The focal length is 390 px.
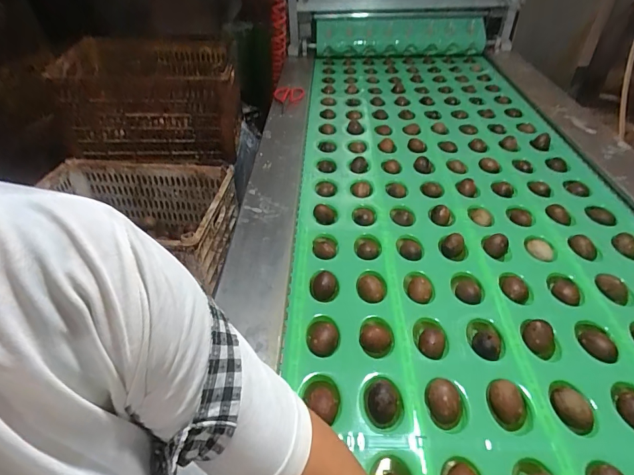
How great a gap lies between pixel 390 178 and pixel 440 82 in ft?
2.731

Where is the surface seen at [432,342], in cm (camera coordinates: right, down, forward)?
(16.9, 15.4, 56.6)

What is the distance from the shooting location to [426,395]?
1.678ft

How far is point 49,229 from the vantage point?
19.0 cm

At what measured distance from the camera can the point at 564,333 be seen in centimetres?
59.4

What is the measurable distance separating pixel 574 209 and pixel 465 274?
34.2cm

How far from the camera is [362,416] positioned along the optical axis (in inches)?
19.83

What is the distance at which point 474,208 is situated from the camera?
33.42 inches

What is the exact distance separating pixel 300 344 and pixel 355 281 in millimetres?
159

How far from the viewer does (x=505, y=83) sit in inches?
61.91

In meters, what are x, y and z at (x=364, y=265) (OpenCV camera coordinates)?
(0.088, 0.051, 0.708)

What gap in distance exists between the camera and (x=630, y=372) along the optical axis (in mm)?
538

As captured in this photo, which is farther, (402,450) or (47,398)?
(402,450)

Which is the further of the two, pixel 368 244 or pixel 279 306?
pixel 368 244

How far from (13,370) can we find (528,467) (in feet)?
1.692

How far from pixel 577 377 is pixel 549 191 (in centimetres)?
48.8

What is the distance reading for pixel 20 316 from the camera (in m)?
0.173

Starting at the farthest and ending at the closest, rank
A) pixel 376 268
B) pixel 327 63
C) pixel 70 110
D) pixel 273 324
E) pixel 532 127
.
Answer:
pixel 327 63 → pixel 532 127 → pixel 70 110 → pixel 376 268 → pixel 273 324

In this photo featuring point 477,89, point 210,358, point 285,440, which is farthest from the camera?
point 477,89

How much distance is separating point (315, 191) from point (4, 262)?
0.776 meters

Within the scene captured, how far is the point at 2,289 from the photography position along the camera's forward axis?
17.0 centimetres

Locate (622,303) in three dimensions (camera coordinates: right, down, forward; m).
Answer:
(0.507, 0.109, 0.644)

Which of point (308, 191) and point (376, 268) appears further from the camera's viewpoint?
point (308, 191)
